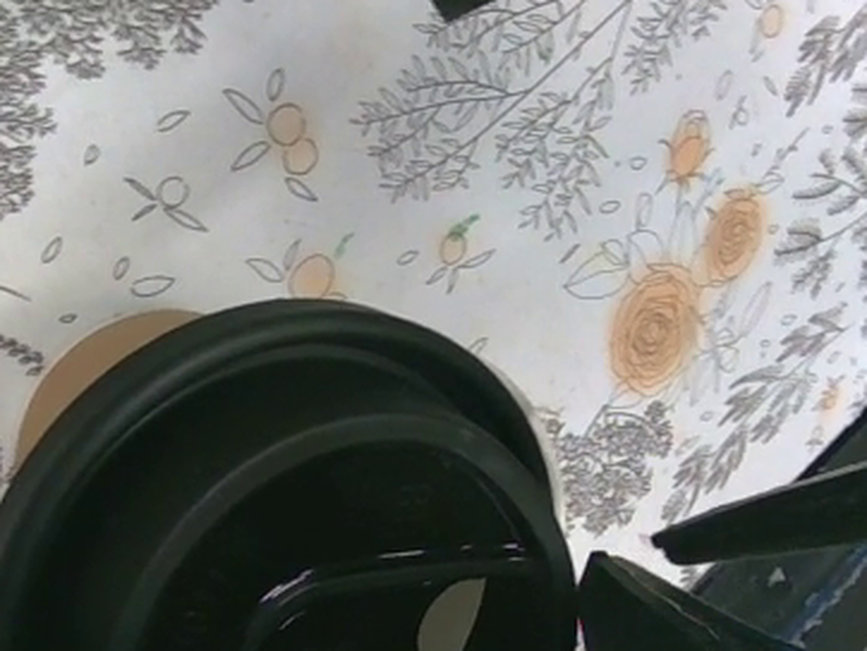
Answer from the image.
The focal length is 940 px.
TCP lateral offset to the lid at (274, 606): left 0.3 centimeters
